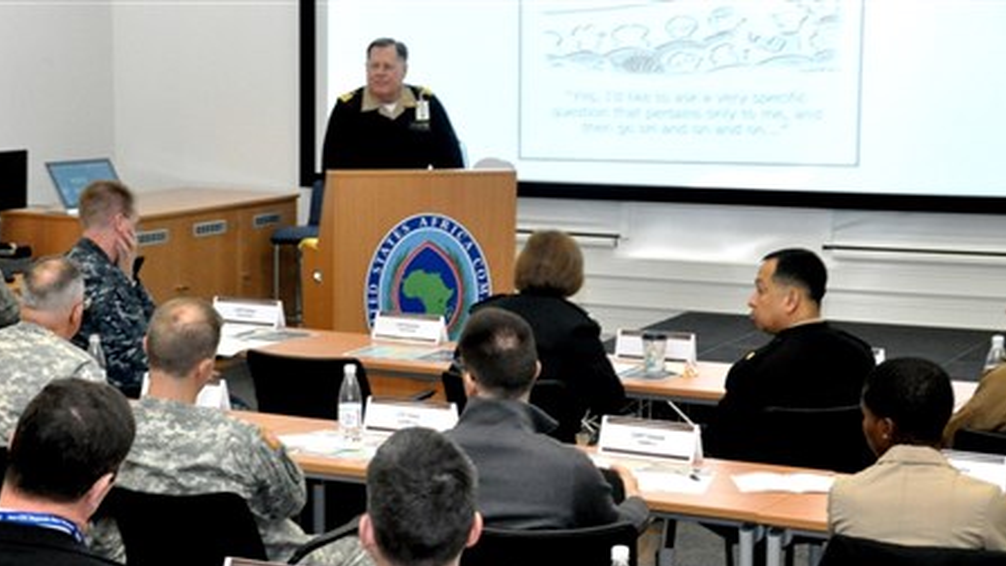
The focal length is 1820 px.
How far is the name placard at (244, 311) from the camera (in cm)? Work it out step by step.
Edges: (214, 308), (284, 311)
Physical size ≈ 31.6 cm
Size in the image = √((284 − 214)² + (311 − 308)²) = 70 px
Depth = focal length × physical size / size in the image = 1820 × 31.6 / 70 = 821.6 cm
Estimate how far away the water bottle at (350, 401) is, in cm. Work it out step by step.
Edges: (350, 363), (350, 440)
Physical size ≈ 25.2 cm
Size in the image = 440 − 363 = 77 px
Depth = focal length × physical size / size in the image = 1820 × 25.2 / 77 = 595.6 cm
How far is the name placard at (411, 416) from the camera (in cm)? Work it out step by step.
Edges: (364, 413), (457, 422)
Physical size ≈ 29.9 cm
Size in the image = √((457 − 364)² + (422 − 413)²) = 93 px
Depth = focal length × physical size / size in the image = 1820 × 29.9 / 93 = 585.1 cm
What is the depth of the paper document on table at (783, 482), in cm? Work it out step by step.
Edges: (733, 482), (833, 482)
Physical size ≈ 28.8 cm
Size in the image = 833 − 733 = 100 px
Depth = focal length × physical size / size in the image = 1820 × 28.8 / 100 = 524.2 cm
